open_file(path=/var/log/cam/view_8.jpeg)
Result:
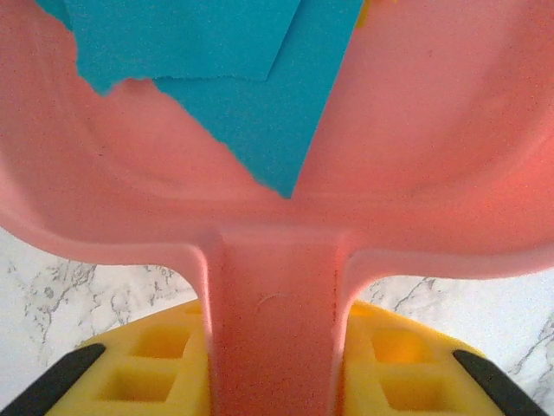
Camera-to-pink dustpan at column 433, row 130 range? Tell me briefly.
Maybe 0.082 metres.
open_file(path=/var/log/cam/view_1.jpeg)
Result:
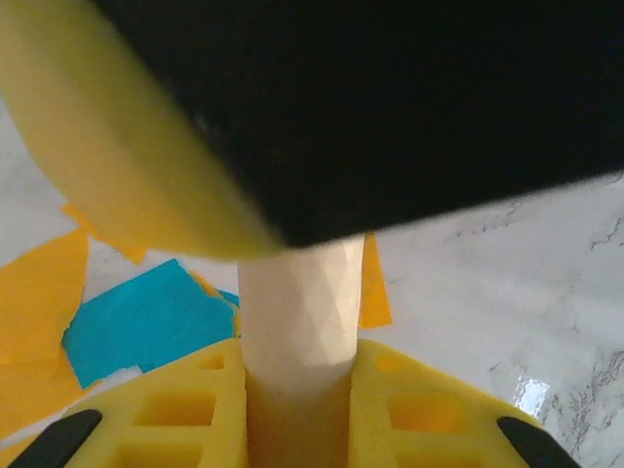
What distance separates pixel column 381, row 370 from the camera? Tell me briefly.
0.082 metres from the camera.
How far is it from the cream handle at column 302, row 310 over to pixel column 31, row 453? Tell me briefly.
It comes to 0.044 metres.
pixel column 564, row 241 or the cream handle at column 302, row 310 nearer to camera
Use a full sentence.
It looks like the cream handle at column 302, row 310 is nearer.
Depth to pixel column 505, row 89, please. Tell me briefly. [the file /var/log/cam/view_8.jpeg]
Roughly 0.078 metres.
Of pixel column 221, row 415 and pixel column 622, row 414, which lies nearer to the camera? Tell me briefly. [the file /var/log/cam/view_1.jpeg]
Pretty sure it's pixel column 221, row 415.
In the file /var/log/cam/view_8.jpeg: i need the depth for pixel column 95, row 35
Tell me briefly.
Around 0.082 metres.
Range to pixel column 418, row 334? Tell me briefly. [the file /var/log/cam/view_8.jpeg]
The depth is 0.066 metres.
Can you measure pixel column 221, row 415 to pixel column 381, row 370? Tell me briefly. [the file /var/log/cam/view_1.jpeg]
About 0.030 metres.
